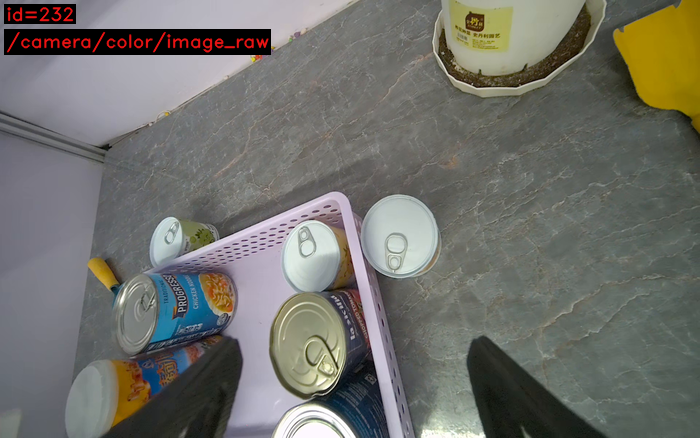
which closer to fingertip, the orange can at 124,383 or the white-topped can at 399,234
the white-topped can

